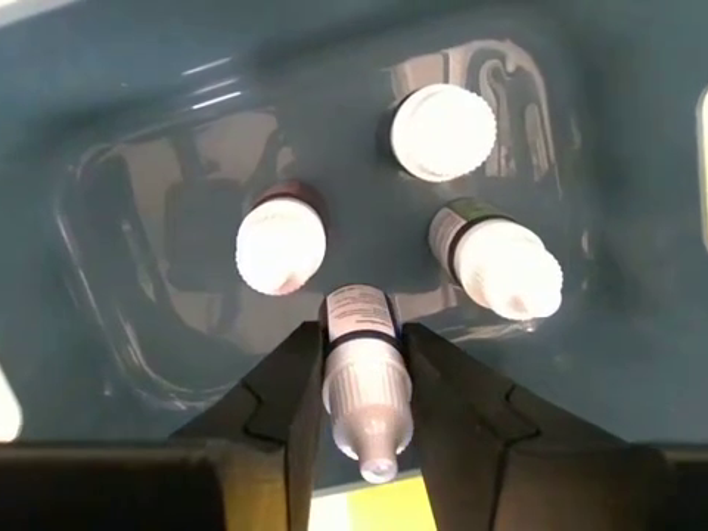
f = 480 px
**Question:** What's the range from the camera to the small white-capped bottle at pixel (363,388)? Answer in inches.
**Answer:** 3.3in, roughly.

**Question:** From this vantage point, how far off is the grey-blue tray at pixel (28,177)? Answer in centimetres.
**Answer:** Its depth is about 10.9cm.

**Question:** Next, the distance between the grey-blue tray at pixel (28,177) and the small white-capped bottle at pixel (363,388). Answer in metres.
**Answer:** Close to 0.093m.

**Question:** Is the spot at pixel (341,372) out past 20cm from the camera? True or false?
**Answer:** false

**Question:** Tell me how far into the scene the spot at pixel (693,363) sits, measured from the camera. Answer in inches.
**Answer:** That's 3.9in.

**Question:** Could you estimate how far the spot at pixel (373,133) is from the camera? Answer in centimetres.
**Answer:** The camera is 12.0cm from the spot at pixel (373,133).

